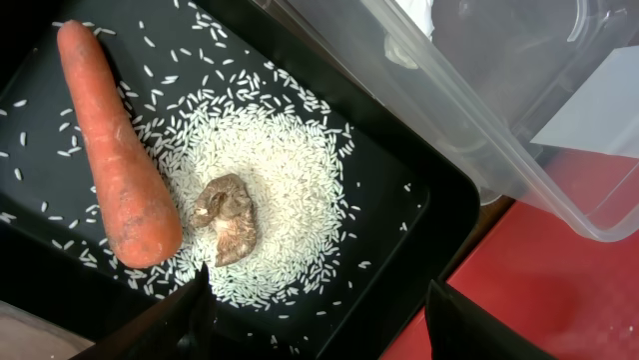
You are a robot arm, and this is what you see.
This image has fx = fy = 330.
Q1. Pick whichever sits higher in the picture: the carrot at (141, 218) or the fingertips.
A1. the carrot at (141, 218)

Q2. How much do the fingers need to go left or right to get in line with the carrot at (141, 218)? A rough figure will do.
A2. 9 cm left

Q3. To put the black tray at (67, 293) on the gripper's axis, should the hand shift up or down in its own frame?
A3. down

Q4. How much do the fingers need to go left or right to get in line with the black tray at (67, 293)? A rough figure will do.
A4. 14 cm left

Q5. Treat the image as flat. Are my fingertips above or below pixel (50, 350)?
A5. above

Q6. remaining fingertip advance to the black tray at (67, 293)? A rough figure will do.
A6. around 6 cm

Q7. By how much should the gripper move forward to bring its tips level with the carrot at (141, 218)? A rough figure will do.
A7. around 6 cm

